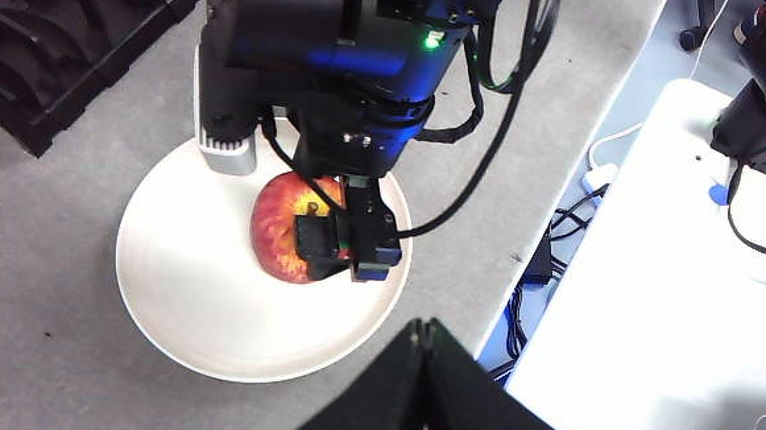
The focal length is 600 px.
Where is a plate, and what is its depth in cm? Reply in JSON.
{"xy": [198, 294], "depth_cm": 41.7}
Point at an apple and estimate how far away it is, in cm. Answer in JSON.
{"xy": [286, 197], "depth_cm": 40.0}
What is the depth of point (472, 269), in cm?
45.0
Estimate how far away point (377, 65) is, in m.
0.249
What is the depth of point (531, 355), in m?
0.427
